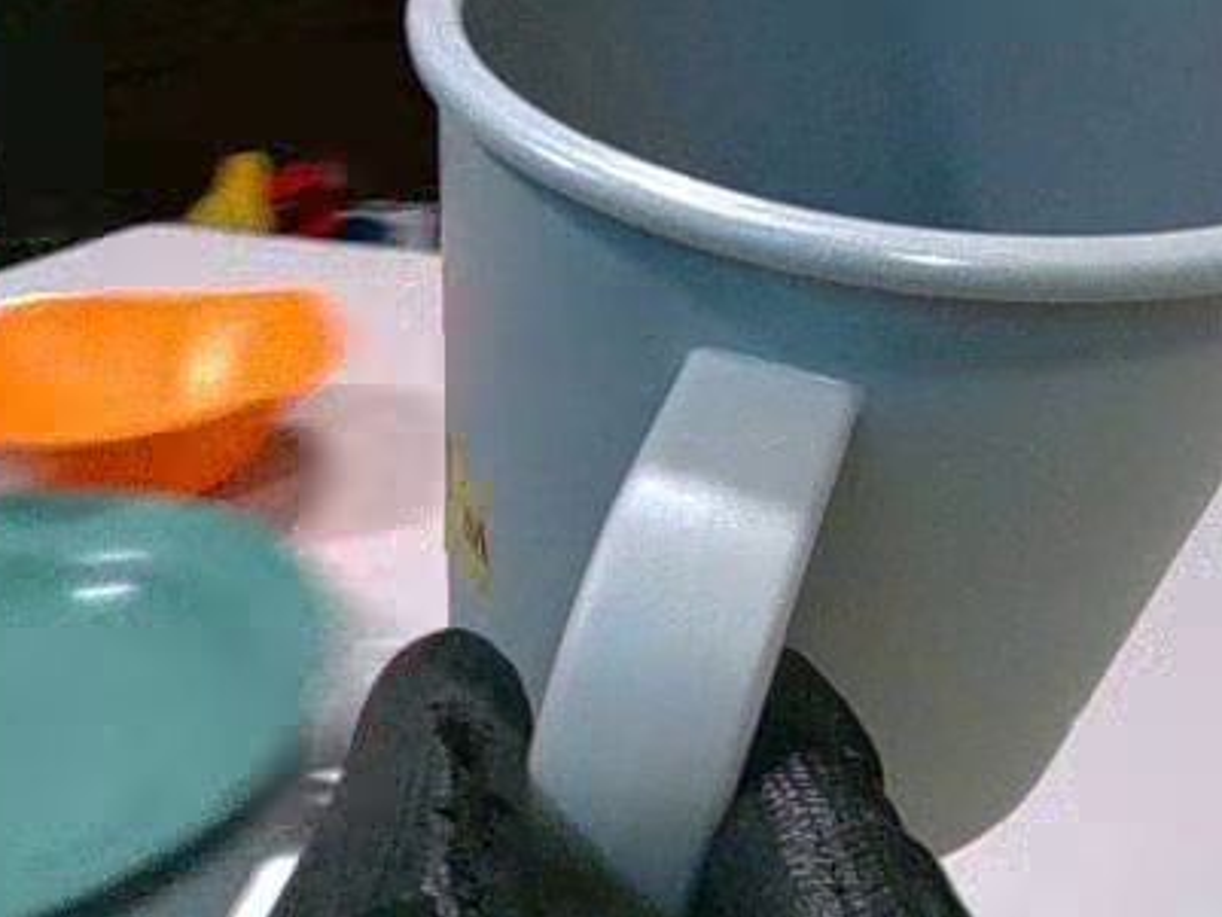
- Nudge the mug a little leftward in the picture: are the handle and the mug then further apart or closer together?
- Closer together
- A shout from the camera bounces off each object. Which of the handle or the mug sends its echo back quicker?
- The handle
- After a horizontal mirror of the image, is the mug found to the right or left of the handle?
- Left
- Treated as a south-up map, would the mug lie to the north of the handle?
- No
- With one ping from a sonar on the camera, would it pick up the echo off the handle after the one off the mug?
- No
